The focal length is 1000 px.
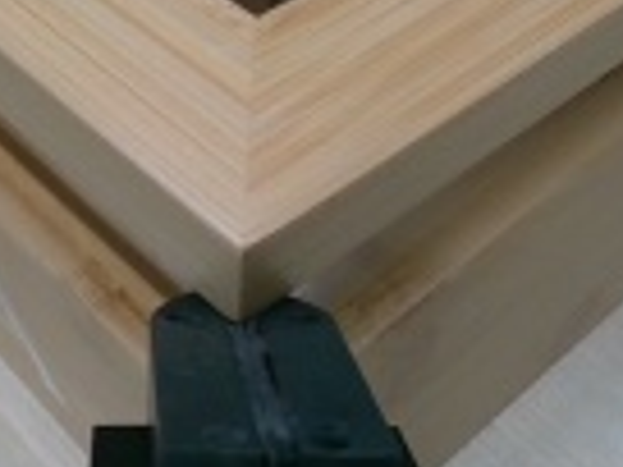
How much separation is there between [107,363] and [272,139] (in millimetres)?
44

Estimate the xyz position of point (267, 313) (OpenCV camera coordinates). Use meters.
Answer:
(-0.004, 0.008, 0.093)

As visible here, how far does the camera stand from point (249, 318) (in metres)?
0.094

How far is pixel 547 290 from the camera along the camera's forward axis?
0.554ft

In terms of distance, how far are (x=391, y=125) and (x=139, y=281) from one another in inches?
1.31

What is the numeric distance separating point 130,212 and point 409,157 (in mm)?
27

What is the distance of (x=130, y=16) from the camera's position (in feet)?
0.335

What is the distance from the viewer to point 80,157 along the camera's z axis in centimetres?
9.8

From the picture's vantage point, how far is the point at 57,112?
0.315 ft

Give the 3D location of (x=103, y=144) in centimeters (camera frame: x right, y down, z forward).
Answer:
(-2.0, -0.8, 9.2)

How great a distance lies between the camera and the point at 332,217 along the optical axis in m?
0.092

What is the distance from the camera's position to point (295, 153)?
9.2 cm

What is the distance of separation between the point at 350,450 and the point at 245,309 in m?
0.023

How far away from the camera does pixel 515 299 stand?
6.12 inches

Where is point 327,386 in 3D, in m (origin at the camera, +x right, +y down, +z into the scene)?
(0.001, 0.013, 0.082)

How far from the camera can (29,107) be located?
0.336ft
